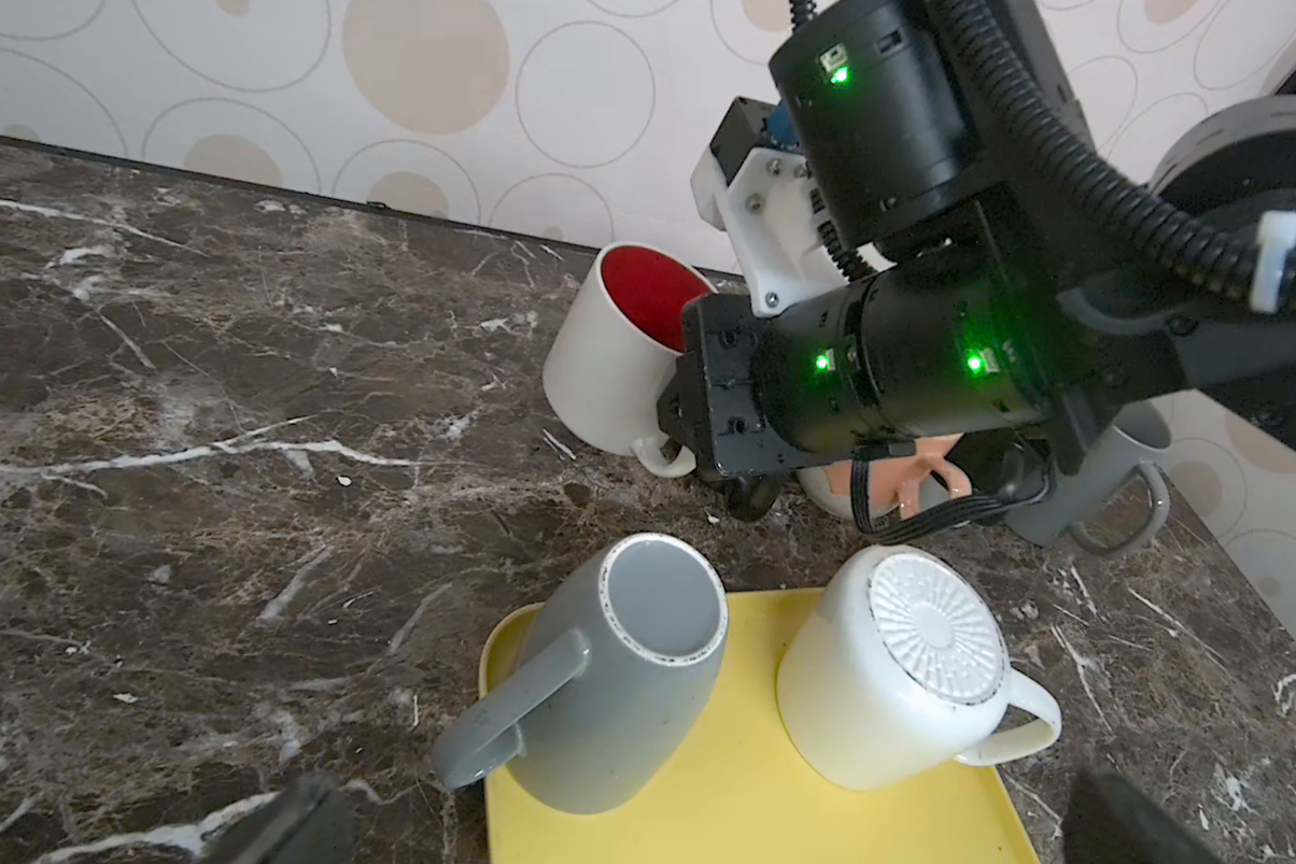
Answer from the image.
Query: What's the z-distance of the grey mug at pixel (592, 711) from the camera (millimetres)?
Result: approx. 262 millimetres
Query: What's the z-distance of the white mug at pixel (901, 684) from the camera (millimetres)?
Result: approx. 308 millimetres
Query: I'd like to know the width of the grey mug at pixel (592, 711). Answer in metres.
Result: approx. 0.071 metres
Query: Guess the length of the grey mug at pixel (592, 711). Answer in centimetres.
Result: approx. 11.6 centimetres
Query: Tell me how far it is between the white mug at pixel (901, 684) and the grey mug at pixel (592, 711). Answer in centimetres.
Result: approx. 13.2 centimetres
